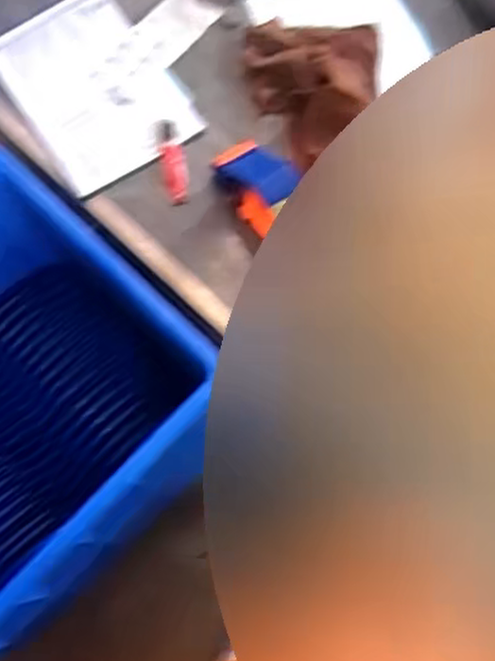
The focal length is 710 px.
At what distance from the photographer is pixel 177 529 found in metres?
1.245

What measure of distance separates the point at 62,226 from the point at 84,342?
16.4 centimetres

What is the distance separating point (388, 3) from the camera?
115.8cm

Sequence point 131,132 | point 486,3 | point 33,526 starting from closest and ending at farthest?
point 33,526
point 131,132
point 486,3

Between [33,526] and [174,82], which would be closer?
[33,526]

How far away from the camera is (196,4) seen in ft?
3.907

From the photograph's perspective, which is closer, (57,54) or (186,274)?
(186,274)

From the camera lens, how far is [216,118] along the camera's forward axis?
3.493 feet

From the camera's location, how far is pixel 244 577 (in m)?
1.175

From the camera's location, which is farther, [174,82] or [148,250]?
[174,82]

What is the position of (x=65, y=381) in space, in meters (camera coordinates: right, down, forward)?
(-0.263, 0.075, 0.998)

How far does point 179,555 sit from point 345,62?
828 millimetres

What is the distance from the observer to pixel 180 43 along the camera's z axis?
3.649 feet

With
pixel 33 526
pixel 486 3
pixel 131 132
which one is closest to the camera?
pixel 33 526

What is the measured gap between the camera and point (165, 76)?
3.620ft

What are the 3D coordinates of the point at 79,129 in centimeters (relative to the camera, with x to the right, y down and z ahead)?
(-25.2, -29.3, 107.3)

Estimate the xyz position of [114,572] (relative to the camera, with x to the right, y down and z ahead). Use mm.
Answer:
(-234, 428, 1193)

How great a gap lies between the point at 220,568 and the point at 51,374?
464 millimetres

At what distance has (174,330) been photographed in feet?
2.896

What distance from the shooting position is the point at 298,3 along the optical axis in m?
1.149

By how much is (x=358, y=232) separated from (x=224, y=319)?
48.5 centimetres

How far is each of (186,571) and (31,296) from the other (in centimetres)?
53.9

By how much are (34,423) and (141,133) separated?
0.449 m
